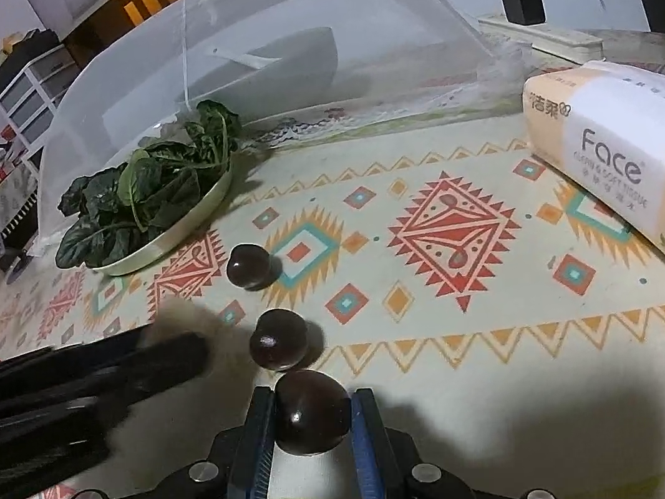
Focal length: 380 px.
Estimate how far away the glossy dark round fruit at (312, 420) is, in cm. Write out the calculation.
True span ≈ 2.8 cm
Edges: (312, 455), (313, 371)
Span in pixels = √((313 − 312)² + (455 − 371)²) = 84 px
Depth = focal length × true span / span in pixels = 380 × 2.8 / 84 = 12.7 cm
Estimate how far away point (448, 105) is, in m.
0.253
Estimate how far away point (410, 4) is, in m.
0.235
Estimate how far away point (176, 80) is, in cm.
41.9
